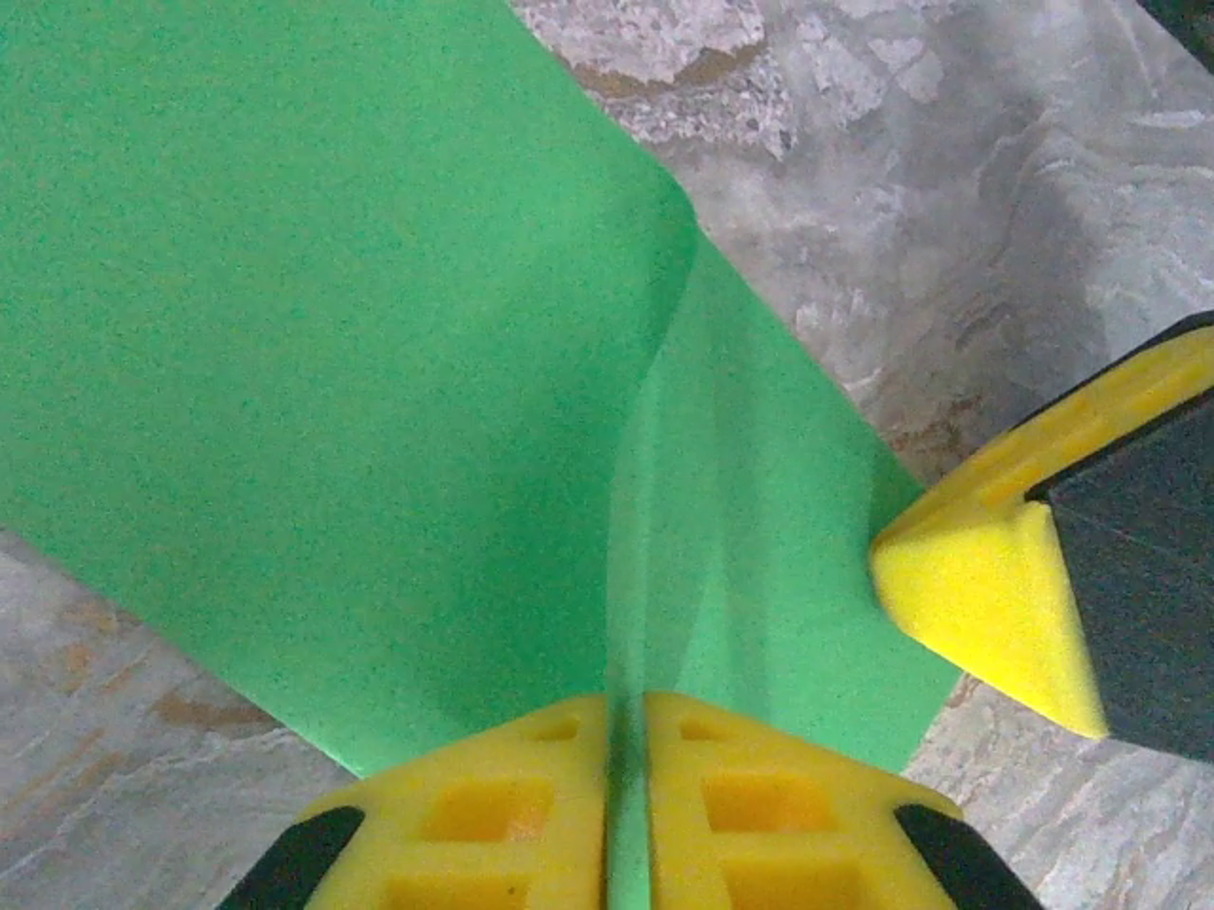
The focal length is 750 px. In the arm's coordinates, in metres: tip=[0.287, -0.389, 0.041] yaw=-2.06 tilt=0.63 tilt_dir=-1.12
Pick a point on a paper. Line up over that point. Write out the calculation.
Paper: at (342, 342)
Where the gripper would land: (574, 696)
Error right in the image ≈ -0.033 m
Error up in the image ≈ 0.051 m
Image right, in the arm's axes = (cos(yaw), sin(yaw)) = (cos(-2.06), sin(-2.06)) = (-0.470, -0.883)
Image up, in the arm's axes = (-sin(yaw), cos(yaw)) = (0.883, -0.470)
Move = error right * image right + error up * image up = -0.033 * (-0.470, -0.883) + 0.051 * (0.883, -0.470) = (0.061, 0.005) m
Target = tip + move = (0.287, -0.389) + (0.061, 0.005) = (0.348, -0.384) m
Length of the move = sqrt(0.061^2 + 0.005^2) = 0.061 m
Already lined up (within 0.02 m)? 0.061 >= 0.02, so no
